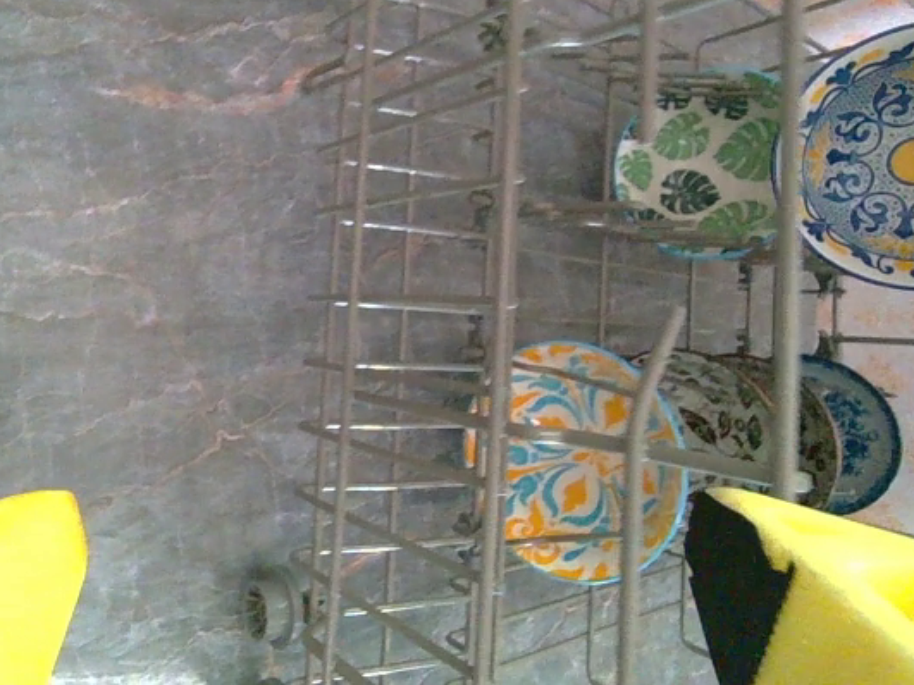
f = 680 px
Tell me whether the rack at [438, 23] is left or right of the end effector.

right

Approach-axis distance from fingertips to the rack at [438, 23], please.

37 cm

